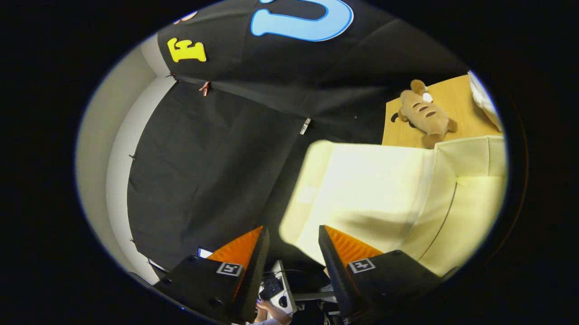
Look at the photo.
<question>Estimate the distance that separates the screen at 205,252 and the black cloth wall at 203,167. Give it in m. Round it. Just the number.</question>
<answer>0.61</answer>
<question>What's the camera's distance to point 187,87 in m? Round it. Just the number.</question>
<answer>0.72</answer>
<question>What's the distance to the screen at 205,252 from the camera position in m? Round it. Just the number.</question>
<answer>0.66</answer>
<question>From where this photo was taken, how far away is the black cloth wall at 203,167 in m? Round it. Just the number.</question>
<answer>0.72</answer>
